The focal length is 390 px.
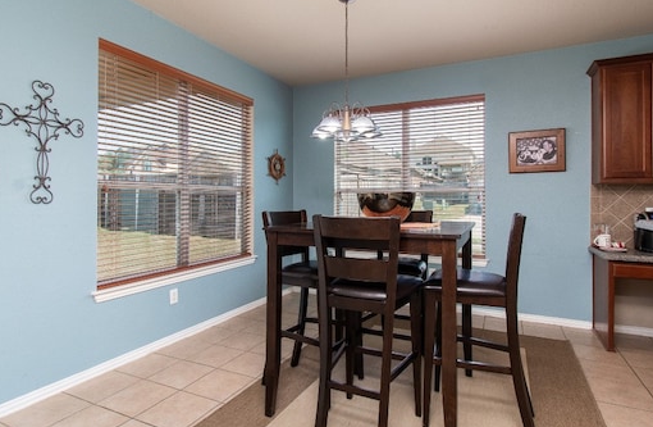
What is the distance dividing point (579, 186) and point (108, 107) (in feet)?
12.8

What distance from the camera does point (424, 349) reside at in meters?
1.91

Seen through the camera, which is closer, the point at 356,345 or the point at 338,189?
the point at 356,345

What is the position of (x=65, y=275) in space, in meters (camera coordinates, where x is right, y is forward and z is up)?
(-1.58, 2.31, -0.37)

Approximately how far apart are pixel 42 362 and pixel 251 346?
1.31 metres

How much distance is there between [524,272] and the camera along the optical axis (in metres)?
3.71

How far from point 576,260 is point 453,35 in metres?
2.28

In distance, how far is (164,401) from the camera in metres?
2.16

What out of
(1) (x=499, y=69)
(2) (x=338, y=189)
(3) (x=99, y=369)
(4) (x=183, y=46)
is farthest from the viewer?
(2) (x=338, y=189)

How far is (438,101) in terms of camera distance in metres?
4.01

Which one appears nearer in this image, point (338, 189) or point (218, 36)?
point (218, 36)

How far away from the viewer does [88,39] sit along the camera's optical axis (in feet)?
7.85

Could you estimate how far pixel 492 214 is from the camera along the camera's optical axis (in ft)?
12.6

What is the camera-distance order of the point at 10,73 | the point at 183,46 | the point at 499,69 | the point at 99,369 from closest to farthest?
the point at 10,73, the point at 99,369, the point at 183,46, the point at 499,69

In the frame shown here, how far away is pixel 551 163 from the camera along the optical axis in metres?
3.57

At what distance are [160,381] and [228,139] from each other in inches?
87.9

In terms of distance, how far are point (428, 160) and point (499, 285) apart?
244cm

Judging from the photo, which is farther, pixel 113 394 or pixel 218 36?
pixel 218 36

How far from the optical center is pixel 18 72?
204cm

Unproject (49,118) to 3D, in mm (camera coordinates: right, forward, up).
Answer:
(-1605, 2185, 550)

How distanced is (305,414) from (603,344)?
247 centimetres

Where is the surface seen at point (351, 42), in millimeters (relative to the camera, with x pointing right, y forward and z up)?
(219, 3380, 1510)

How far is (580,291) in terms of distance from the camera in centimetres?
353
